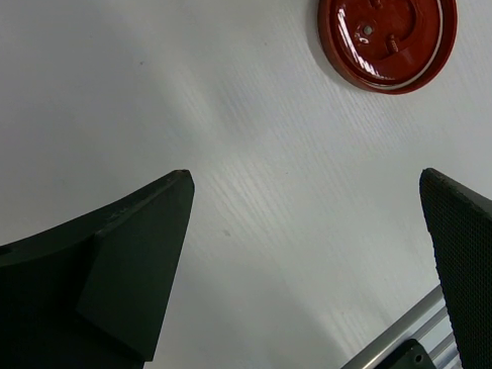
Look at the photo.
> Find the depth of the red lid. Give it in cm. Answer in JSON.
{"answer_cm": 31.2}
> What's the lateral misalignment of the red lid relative to the jaws? Give it in cm. Answer in JSON. Use signs: + is right.
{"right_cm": 6.7}
